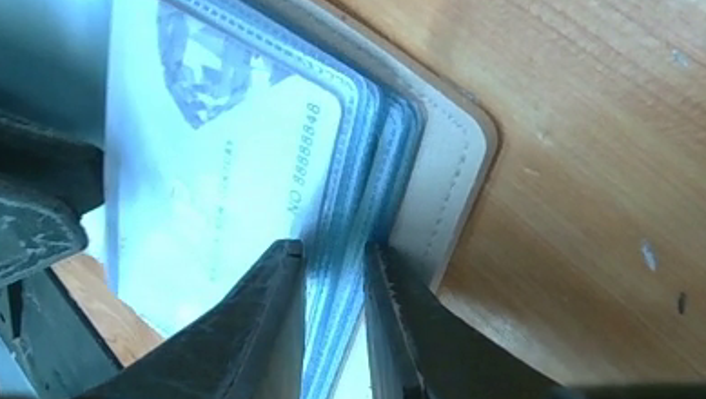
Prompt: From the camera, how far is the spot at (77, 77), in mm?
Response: 168 millimetres

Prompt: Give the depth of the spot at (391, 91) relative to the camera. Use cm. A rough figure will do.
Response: 13 centimetres

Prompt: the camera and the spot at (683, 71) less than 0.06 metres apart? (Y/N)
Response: N

